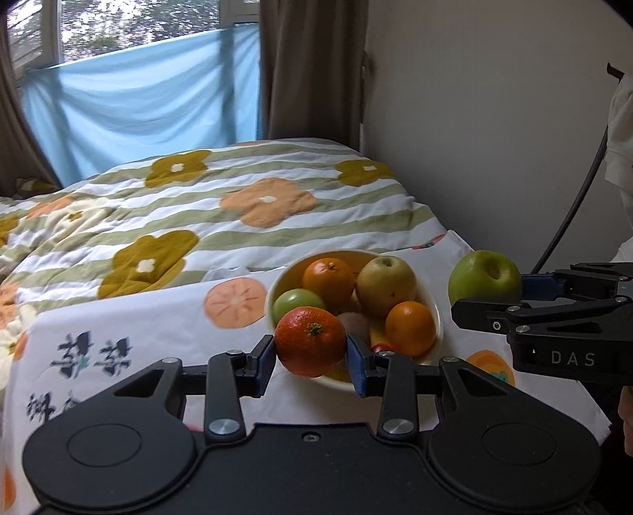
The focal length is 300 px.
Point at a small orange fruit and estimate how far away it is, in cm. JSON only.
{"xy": [311, 342], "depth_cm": 13.4}
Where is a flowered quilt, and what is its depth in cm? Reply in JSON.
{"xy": [170, 220], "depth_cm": 78.3}
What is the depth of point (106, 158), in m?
1.20
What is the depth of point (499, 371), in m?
0.29
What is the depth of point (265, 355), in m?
0.12
